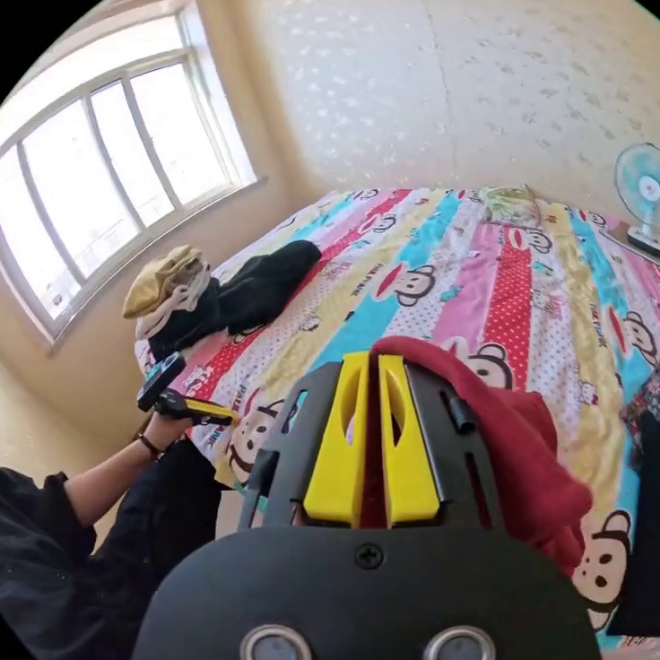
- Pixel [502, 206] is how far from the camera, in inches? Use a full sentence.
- Pixel [502, 206] has a depth from the camera of 33.4 inches.
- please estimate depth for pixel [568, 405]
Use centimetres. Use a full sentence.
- Measured from the camera, pixel [568, 405] is 30.6 centimetres away.
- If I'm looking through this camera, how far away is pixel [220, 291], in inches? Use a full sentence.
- In camera coordinates, pixel [220, 291] has a depth of 31.4 inches.
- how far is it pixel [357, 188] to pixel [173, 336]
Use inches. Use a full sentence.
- The vector from pixel [357, 188] to pixel [173, 336] has a length of 60.8 inches.
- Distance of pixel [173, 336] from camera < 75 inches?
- Yes
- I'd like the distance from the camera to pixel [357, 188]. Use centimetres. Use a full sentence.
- Pixel [357, 188] lies at roughly 168.0 centimetres from the camera.
